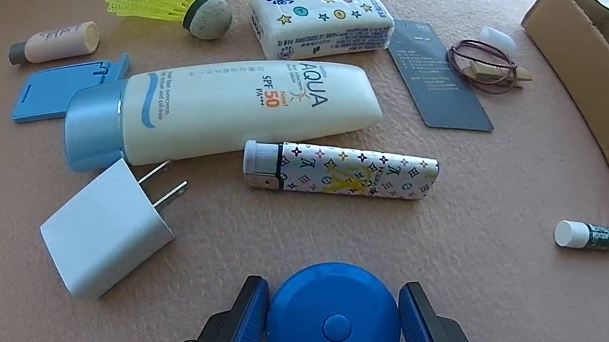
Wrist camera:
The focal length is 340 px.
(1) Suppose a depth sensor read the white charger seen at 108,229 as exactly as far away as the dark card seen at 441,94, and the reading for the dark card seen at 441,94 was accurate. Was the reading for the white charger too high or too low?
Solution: too high
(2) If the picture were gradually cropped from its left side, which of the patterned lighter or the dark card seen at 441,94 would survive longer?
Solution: the dark card
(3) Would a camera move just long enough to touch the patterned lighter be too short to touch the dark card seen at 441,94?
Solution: yes
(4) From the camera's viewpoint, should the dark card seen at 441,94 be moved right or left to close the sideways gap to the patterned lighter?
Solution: left
